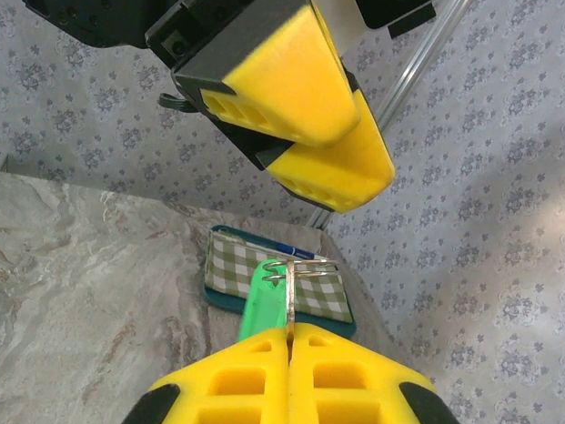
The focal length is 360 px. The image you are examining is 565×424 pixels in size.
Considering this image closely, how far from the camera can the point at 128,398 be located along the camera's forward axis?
0.42m

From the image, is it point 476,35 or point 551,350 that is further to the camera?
point 476,35

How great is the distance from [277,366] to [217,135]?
742 mm

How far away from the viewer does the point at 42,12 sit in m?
0.21

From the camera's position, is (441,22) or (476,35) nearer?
(476,35)

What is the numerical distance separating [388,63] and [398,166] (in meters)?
0.23

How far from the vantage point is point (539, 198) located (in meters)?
0.56

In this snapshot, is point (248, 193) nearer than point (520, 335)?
No

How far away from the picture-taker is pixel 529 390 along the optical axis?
530mm

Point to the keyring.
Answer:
[301, 268]

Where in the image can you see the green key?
(263, 305)

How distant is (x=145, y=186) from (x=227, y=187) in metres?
0.19

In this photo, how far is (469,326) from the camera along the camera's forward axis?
62.4 centimetres

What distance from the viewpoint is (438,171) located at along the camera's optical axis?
73.1 cm

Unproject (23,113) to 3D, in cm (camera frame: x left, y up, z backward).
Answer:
(45.9, 17.5, -62.4)

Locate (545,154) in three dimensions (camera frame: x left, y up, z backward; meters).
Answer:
(-0.427, 0.094, -0.569)

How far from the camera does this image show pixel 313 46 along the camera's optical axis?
4.04 inches

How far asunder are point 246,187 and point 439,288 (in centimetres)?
48.9

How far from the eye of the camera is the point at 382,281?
80.5cm
